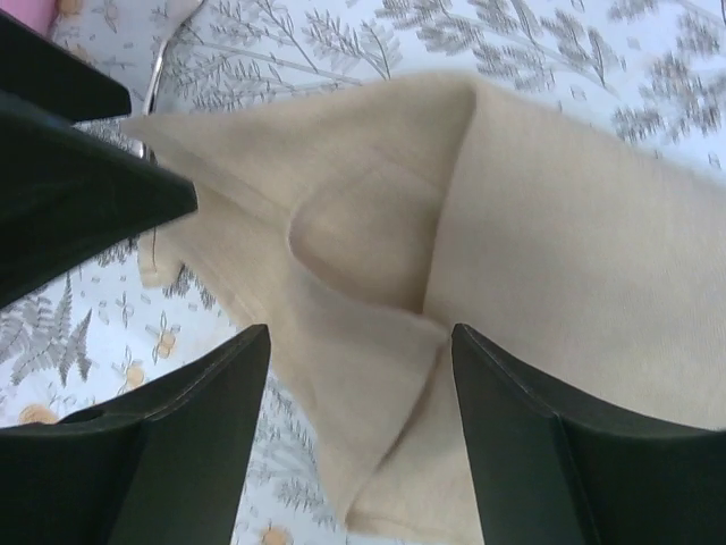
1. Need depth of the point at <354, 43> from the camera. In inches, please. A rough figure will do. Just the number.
8
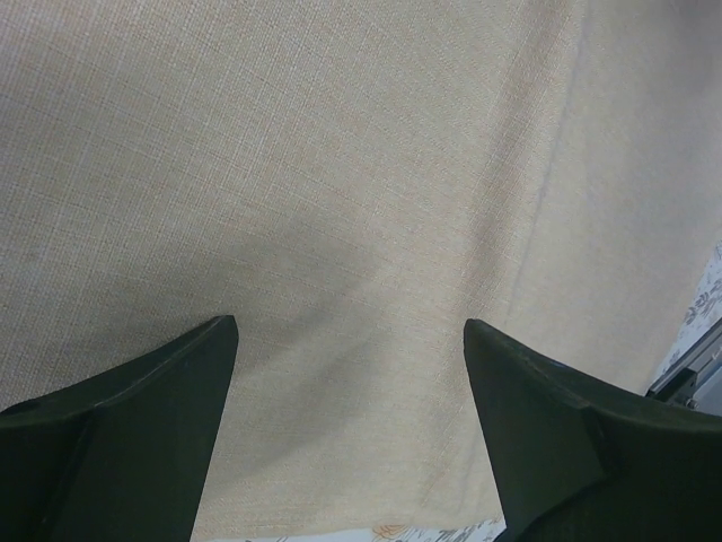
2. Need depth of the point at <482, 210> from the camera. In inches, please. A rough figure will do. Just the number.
8
